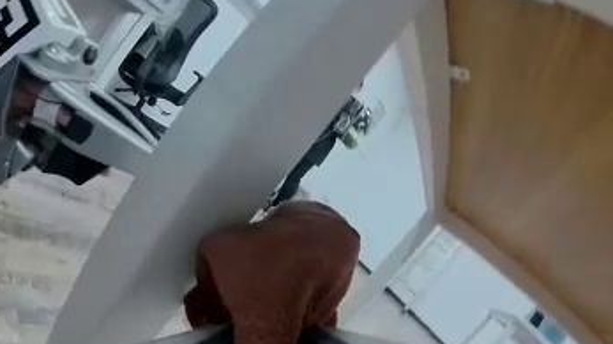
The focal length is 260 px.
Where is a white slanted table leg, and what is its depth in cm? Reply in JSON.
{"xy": [280, 83], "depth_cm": 10.8}
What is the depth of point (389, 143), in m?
4.464
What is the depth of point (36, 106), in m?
0.149
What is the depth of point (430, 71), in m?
0.224
